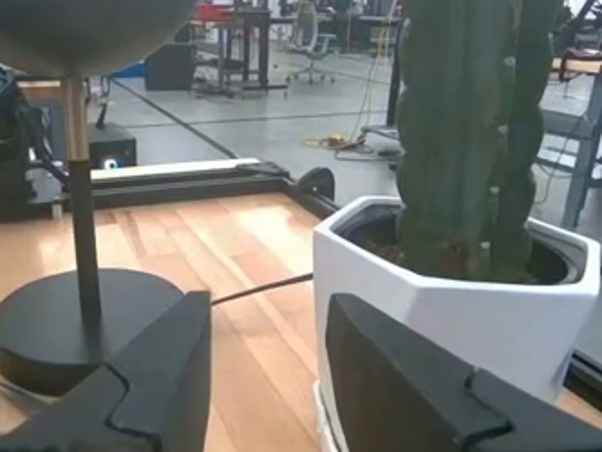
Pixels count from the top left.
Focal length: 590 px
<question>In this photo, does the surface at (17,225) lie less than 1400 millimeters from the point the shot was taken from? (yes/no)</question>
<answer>Yes</answer>
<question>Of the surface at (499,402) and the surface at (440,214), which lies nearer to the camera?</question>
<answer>surface at (499,402)</answer>
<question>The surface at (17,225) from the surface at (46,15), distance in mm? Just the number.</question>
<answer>443</answer>
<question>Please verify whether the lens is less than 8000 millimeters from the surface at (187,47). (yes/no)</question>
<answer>Yes</answer>
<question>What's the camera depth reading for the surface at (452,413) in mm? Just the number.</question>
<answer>66</answer>
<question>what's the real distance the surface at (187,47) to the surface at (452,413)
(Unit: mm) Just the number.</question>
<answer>5333</answer>
